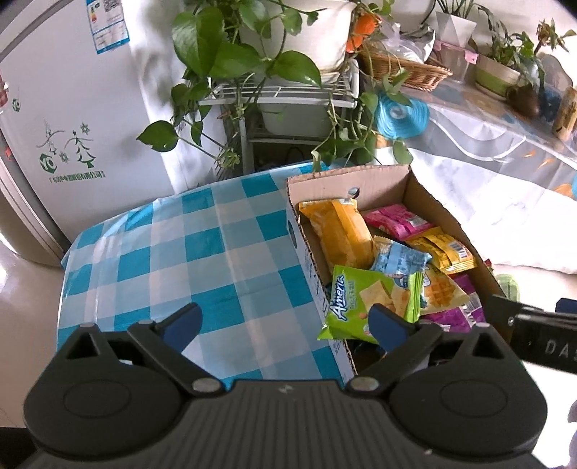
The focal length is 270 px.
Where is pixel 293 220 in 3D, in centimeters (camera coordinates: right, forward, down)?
(0.9, 31.6, -2.7)

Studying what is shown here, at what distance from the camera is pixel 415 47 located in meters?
0.39

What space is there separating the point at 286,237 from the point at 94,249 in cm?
32.2

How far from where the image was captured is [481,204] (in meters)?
0.50

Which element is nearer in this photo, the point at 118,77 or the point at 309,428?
the point at 309,428

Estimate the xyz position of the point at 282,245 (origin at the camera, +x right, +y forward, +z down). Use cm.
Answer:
(-0.4, 36.0, 0.3)

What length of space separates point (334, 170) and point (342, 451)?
31.8 cm

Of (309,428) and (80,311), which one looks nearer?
(309,428)

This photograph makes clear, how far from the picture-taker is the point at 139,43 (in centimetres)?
24.7

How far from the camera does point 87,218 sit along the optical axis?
21.28 inches

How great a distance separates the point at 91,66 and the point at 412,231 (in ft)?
1.66

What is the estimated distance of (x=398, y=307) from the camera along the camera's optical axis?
0.20 m

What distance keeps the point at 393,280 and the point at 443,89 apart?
0.50m

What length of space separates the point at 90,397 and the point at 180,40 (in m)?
0.31

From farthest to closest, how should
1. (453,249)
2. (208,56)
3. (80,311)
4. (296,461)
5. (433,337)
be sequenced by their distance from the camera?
(80,311), (453,249), (208,56), (433,337), (296,461)

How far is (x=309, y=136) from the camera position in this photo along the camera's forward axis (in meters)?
0.64

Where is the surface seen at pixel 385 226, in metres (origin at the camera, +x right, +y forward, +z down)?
(0.128, 0.327, -0.021)

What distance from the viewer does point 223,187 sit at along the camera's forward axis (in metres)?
0.46

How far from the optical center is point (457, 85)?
1.599 ft

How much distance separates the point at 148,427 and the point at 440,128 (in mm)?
532

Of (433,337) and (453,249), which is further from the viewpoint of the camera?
(453,249)

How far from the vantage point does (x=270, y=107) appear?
0.59 m

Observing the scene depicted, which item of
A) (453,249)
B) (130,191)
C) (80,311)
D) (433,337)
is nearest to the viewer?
(433,337)
